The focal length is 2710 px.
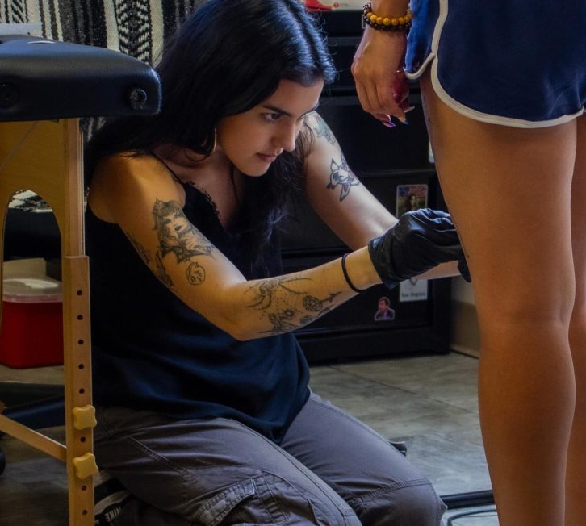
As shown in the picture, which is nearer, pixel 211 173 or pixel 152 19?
pixel 211 173

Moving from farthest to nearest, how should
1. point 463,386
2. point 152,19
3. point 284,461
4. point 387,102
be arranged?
point 463,386 → point 152,19 → point 284,461 → point 387,102

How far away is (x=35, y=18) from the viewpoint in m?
4.48

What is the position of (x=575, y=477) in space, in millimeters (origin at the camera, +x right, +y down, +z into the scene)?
(314, 238, 3009)

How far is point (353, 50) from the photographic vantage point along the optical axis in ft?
18.8

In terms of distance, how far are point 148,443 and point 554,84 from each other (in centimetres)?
108

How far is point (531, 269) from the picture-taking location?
8.84 feet

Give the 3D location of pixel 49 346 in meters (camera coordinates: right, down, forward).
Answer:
(-0.52, 0.18, 5.73)

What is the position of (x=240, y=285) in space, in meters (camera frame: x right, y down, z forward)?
(-0.06, 0.03, 3.20)

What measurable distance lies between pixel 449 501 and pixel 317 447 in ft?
0.96

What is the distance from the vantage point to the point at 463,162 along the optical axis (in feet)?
8.86

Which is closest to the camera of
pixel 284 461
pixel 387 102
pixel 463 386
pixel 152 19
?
pixel 387 102

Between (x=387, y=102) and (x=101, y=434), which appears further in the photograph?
(x=101, y=434)

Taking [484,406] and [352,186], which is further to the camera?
[352,186]

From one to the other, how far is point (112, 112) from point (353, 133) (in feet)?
8.96

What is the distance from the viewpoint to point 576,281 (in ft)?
9.76

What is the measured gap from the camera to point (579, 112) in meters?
2.67

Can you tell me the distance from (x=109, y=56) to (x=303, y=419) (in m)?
0.91

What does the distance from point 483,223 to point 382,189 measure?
10.5 ft

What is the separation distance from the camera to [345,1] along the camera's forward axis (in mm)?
5967

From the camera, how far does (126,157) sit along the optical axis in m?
3.47

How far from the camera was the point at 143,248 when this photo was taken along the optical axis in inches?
133

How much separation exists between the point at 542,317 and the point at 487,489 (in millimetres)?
1441
